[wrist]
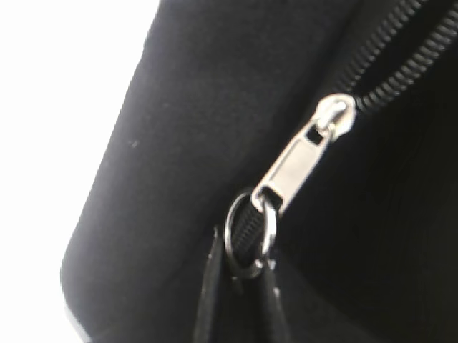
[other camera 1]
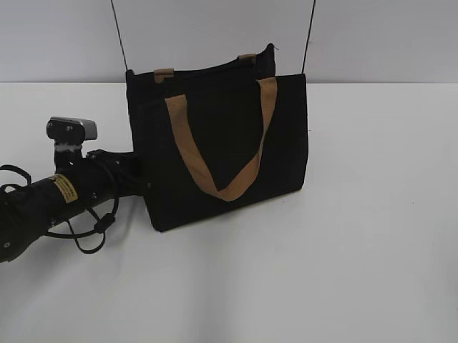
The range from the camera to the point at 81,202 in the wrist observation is 17.7 cm.
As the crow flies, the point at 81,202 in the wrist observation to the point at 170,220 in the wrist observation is 8.3 cm.
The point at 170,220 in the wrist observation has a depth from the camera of 11.5 cm.
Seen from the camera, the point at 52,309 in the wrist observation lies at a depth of 13.3 cm.
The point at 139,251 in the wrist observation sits 11.8 cm from the camera.
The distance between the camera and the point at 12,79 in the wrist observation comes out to 24.2 cm.
